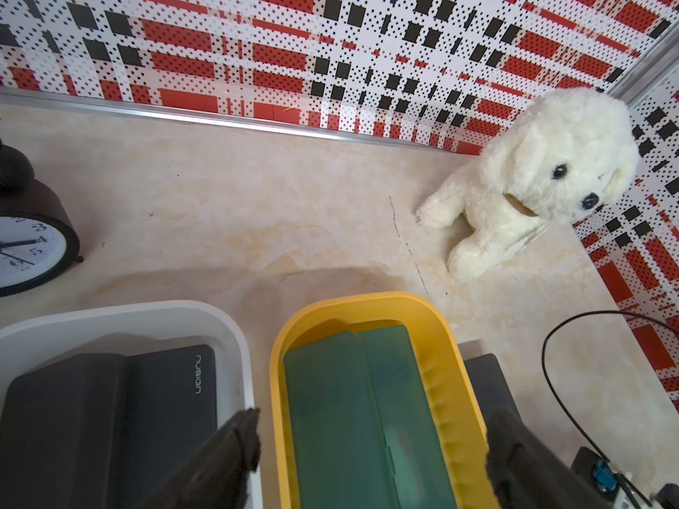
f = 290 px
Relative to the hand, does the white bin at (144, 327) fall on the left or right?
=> Left
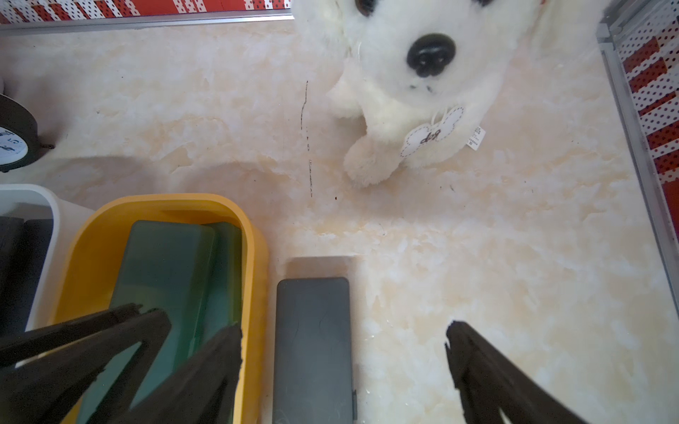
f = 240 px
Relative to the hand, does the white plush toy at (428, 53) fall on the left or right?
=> Right
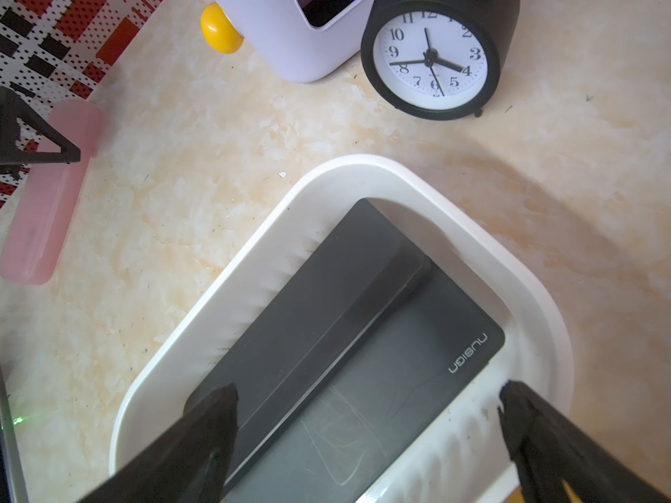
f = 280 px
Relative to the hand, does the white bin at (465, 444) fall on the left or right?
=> Right
